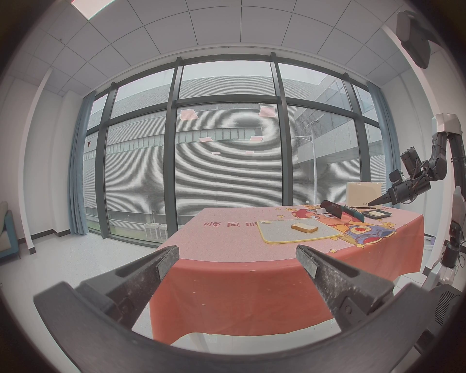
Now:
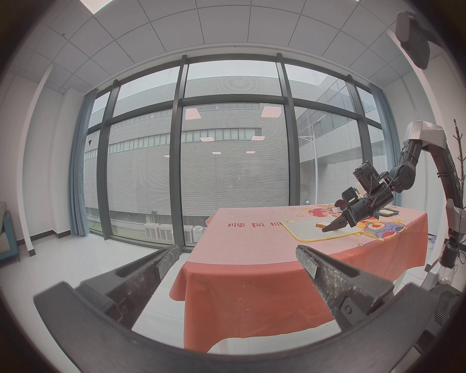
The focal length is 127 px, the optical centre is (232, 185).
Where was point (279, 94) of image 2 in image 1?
[273, 94]
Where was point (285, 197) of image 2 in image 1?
[280, 197]
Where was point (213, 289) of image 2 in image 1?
[169, 278]
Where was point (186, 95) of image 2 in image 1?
[181, 97]
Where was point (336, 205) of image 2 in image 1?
[322, 205]
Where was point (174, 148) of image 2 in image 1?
[168, 149]
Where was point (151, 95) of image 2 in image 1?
[148, 97]
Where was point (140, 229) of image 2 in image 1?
[140, 229]
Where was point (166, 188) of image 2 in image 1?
[162, 187]
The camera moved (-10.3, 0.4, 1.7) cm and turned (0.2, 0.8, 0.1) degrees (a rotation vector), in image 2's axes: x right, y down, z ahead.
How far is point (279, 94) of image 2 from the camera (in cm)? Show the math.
Match in image 1: (273, 94)
Lens distortion: too large to triangulate
Estimated depth ≈ 147.6 cm
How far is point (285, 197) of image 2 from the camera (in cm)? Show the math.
Match in image 1: (280, 197)
Lens distortion: small
Without the rotation = (280, 197) rotated by (-0.2, -0.8, -0.1) degrees = (278, 197)
Shift in x = 278 − 285 = -7 px, too small to triangulate
Estimated depth ≈ 155.8 cm
